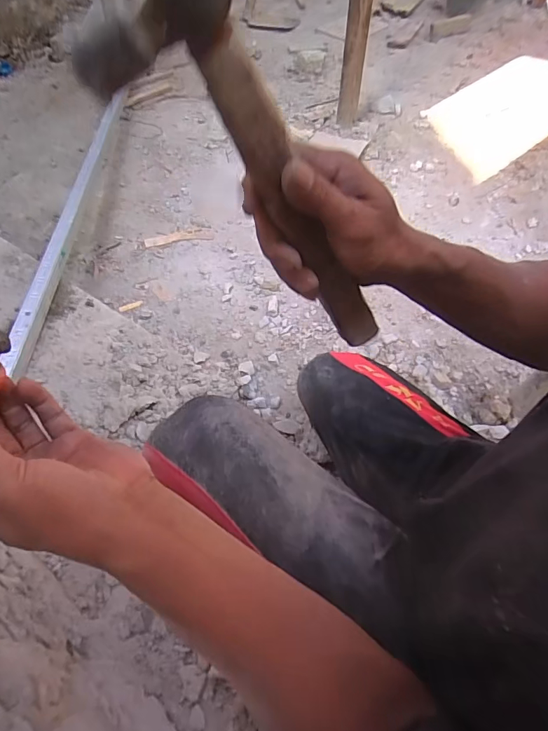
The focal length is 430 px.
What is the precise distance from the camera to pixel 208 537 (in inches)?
11.19

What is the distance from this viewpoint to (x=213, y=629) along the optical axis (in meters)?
0.259

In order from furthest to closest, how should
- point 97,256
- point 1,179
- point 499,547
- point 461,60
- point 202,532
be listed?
point 461,60
point 1,179
point 97,256
point 202,532
point 499,547

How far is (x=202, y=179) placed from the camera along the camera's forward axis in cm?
127.3

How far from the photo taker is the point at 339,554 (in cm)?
36.9

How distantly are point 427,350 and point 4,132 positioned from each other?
1537mm

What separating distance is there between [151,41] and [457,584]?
1.135 feet

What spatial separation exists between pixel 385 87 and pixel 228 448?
64.41 inches

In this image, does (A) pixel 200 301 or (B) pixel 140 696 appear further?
(A) pixel 200 301

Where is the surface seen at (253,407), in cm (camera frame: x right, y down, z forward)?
(-4.4, 8.2, 87.6)

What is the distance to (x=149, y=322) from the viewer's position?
98.2cm

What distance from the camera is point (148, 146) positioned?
4.490 feet

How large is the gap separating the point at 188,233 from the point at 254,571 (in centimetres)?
100.2

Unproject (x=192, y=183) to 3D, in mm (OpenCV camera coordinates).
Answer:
(-251, -557, 1264)

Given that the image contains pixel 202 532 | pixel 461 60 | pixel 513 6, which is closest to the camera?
pixel 202 532

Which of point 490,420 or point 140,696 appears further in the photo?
point 490,420

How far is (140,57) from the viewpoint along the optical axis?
7.08 inches

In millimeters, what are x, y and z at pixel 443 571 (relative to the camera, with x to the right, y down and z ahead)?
(119, 145, 326)

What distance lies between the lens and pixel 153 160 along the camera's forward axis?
1323 mm

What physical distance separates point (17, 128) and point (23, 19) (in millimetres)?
1051

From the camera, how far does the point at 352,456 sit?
595mm

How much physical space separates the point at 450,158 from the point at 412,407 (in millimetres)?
1050

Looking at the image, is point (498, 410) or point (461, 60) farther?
point (461, 60)
